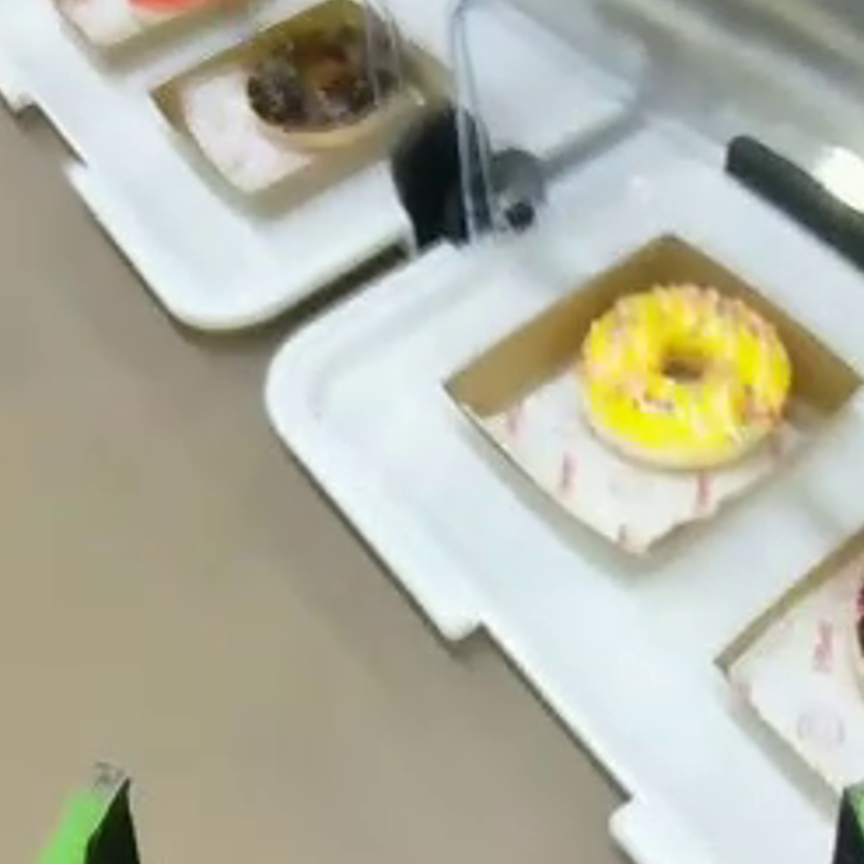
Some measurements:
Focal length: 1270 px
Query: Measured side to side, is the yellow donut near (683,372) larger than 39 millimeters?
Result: Yes
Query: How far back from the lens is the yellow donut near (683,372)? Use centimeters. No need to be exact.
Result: Roughly 56 centimeters
